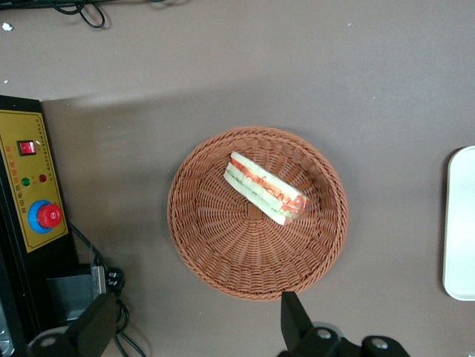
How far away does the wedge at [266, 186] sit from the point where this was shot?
That's 40.6 cm.

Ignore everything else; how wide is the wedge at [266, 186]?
4.9 cm or so.

